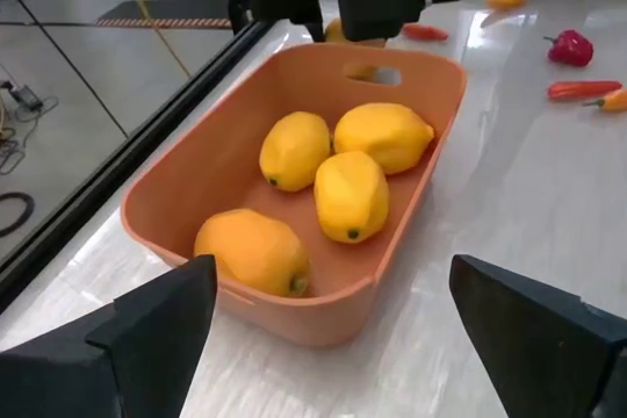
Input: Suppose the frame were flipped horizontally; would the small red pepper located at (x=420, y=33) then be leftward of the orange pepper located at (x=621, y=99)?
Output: no
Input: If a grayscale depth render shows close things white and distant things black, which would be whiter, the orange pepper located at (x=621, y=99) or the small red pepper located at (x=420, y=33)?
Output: the orange pepper
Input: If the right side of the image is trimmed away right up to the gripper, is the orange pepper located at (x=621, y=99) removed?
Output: yes
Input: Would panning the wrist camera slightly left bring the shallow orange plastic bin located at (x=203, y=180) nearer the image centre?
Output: yes
